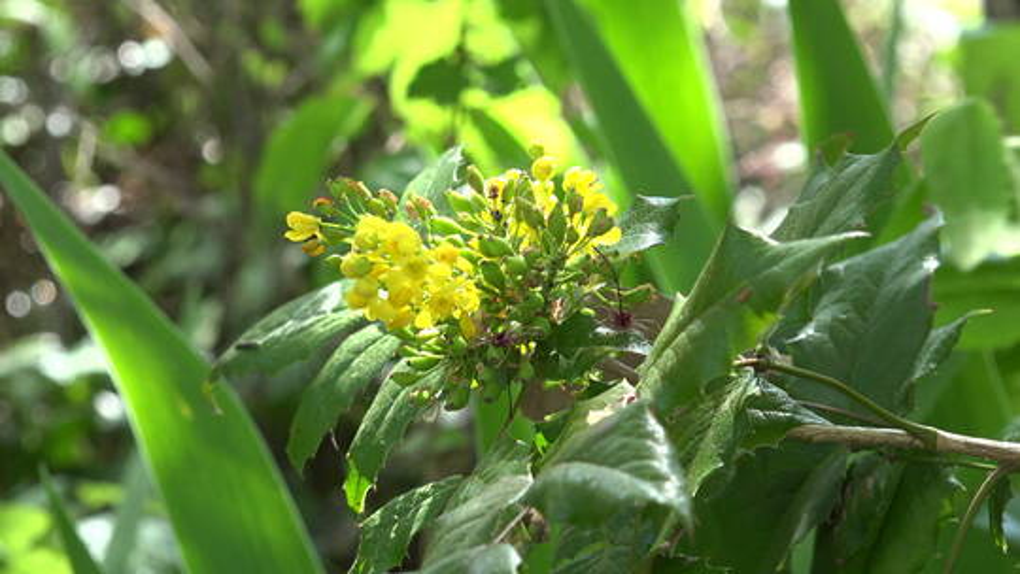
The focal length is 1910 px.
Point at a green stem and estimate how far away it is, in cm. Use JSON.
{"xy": [849, 393], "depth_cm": 48.5}
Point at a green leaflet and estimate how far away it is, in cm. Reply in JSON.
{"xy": [728, 310], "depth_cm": 43.2}
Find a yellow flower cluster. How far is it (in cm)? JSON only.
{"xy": [408, 278], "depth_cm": 47.3}
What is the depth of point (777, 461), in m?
0.54
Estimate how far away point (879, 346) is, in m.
0.56
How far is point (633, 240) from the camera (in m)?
0.49
